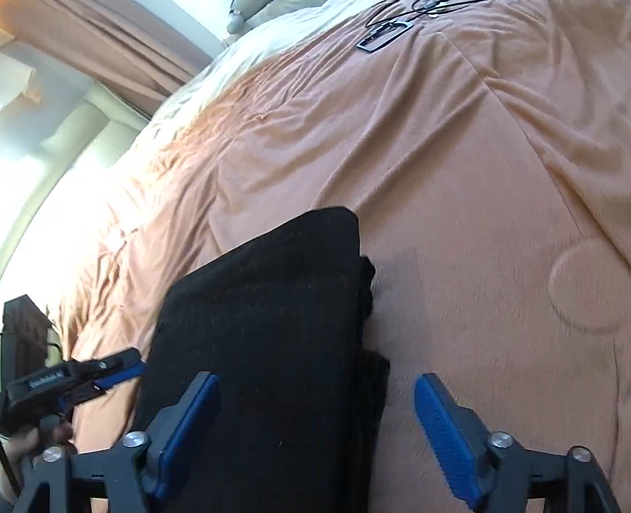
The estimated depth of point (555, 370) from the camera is 11 centimeters.
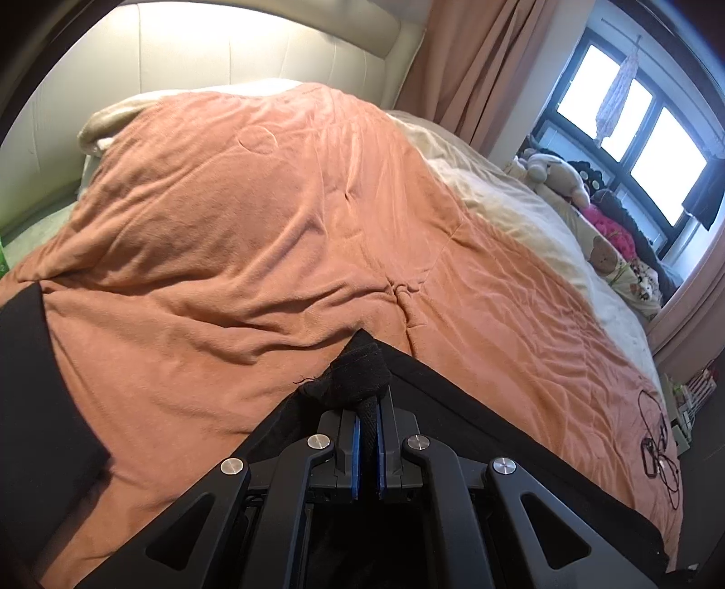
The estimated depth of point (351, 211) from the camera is 39 centimeters.
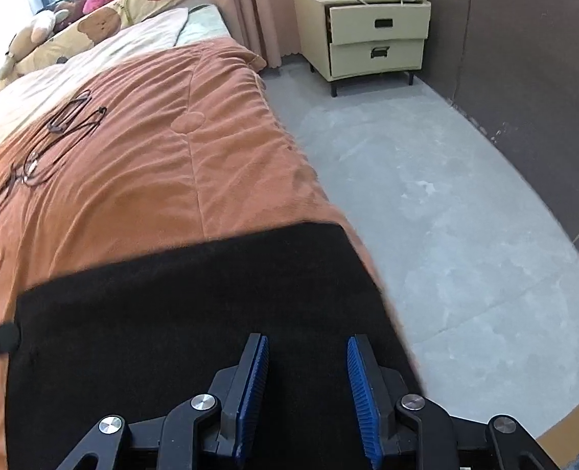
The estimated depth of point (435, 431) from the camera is 6 centimeters.
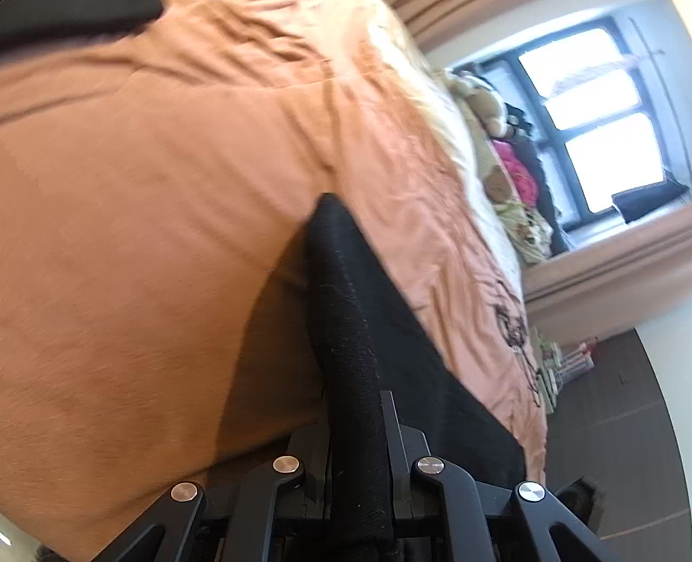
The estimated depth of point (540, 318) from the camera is 170 centimeters.
